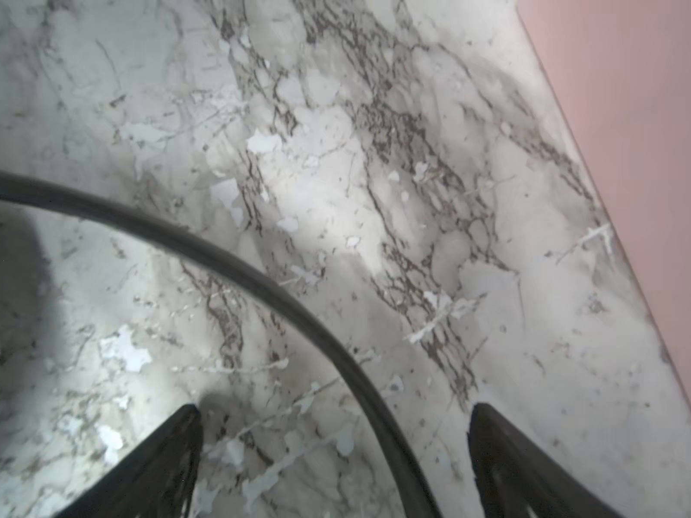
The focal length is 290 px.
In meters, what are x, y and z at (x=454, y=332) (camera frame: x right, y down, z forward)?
(0.044, 0.028, 0.120)

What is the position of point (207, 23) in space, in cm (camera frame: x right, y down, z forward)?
(-5.5, -8.6, 11.0)

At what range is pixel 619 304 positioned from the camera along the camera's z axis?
13.9cm

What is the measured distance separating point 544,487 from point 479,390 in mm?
58

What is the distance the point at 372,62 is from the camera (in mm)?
124

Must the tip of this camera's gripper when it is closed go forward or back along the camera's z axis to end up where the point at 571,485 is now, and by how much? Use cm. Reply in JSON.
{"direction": "back", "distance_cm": 3.2}

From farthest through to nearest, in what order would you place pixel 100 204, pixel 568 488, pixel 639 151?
pixel 639 151 → pixel 100 204 → pixel 568 488

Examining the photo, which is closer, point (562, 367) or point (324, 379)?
point (324, 379)

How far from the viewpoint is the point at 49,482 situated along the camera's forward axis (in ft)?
0.281

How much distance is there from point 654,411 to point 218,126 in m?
0.217

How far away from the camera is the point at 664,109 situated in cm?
11.1

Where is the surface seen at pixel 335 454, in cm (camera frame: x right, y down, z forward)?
(-0.4, 6.6, 10.6)

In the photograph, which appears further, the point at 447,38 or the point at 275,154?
the point at 447,38

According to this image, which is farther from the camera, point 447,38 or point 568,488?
point 447,38

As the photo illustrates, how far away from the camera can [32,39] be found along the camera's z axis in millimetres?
96

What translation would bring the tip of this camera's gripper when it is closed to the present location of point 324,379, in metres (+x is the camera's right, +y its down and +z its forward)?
(-0.003, -0.009, 0.012)

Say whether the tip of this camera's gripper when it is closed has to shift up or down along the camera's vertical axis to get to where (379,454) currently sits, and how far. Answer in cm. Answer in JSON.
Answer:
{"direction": "down", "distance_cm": 1.8}

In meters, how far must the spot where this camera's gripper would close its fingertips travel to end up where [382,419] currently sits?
0.025

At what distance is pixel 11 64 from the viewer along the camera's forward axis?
9.3cm

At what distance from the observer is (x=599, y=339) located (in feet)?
0.443

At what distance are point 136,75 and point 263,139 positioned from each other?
0.166ft

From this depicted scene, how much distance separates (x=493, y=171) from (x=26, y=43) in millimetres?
184

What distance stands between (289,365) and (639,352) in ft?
0.513

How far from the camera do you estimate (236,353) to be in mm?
101

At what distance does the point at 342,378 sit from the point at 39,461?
9.9 cm

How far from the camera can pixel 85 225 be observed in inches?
3.71

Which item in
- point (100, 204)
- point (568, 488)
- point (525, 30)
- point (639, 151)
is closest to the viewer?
point (568, 488)
